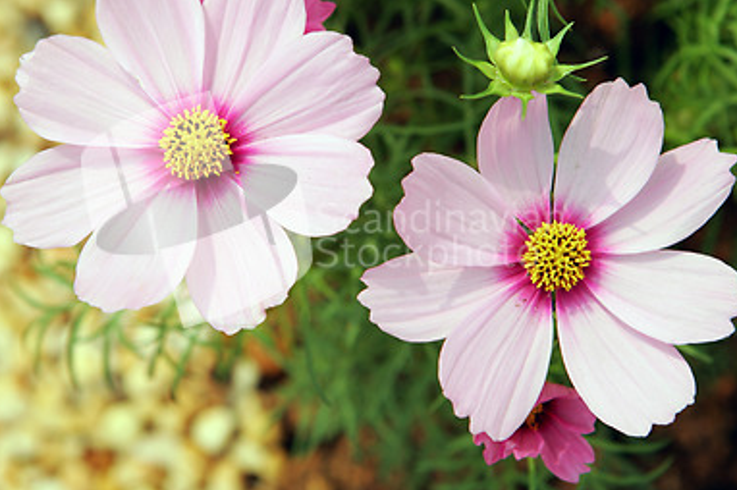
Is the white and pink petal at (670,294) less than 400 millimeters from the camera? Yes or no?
yes

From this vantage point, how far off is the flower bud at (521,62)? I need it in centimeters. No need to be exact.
26 centimeters

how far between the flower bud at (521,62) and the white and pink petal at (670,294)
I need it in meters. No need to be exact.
0.06 meters

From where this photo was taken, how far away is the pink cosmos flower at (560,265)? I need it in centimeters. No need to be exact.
28 centimeters

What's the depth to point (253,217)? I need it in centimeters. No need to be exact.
28 centimeters

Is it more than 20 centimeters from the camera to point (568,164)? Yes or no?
yes

